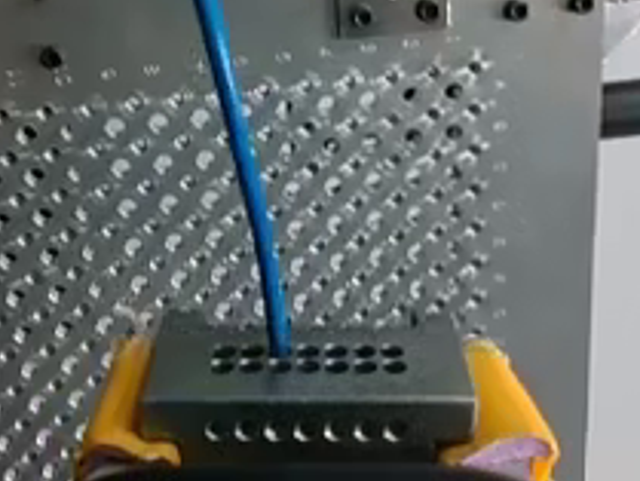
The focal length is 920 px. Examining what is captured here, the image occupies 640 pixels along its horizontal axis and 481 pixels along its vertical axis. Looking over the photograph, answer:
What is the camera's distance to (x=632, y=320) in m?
0.524

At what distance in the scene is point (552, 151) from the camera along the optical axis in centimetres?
45.3

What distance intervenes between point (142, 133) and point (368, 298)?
141mm

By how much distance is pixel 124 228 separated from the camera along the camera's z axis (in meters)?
0.442

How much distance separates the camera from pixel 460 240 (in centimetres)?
46.5

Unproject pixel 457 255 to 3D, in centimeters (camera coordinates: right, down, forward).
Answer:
(7.0, 0.8, 46.8)

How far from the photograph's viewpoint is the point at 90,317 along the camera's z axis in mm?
457

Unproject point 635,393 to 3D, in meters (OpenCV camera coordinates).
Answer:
(0.181, 0.088, 0.536)

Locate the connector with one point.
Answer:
(307, 381)

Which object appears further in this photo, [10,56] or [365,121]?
[365,121]

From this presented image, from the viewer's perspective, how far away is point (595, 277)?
20.38 inches

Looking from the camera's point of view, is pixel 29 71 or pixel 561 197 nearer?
pixel 29 71

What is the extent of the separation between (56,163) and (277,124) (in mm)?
104

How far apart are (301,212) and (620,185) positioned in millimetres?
177

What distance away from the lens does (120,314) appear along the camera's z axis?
1.505ft

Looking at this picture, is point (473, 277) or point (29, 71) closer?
point (29, 71)

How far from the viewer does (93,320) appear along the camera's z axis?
1.501 ft

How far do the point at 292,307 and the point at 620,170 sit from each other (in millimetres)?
190
